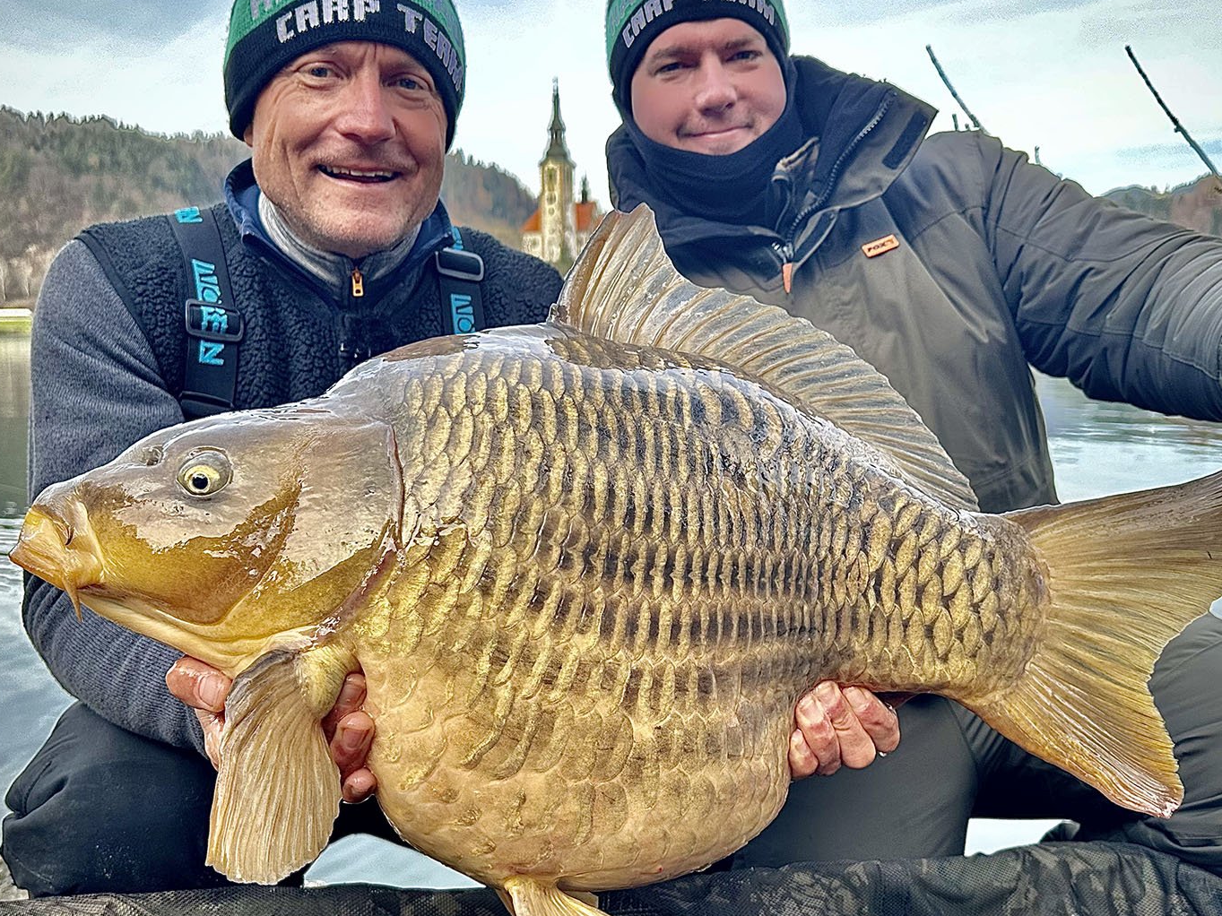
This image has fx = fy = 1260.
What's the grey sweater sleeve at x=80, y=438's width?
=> I'd estimate 15.4 cm.
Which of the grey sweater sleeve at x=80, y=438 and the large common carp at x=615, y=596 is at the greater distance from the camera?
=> Probably the grey sweater sleeve.
